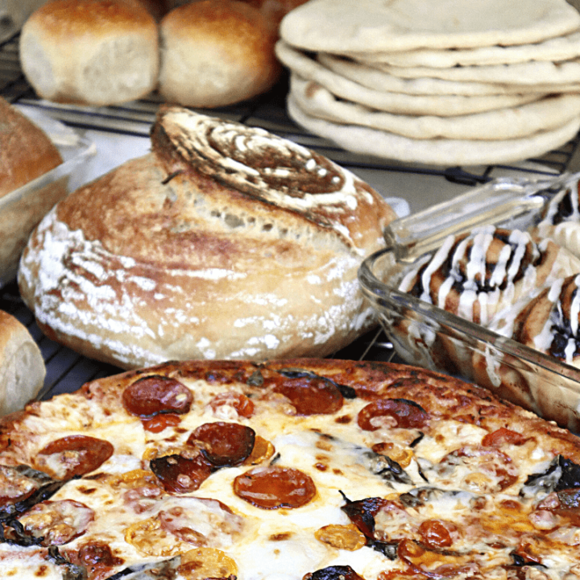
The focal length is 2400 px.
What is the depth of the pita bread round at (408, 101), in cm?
139.6
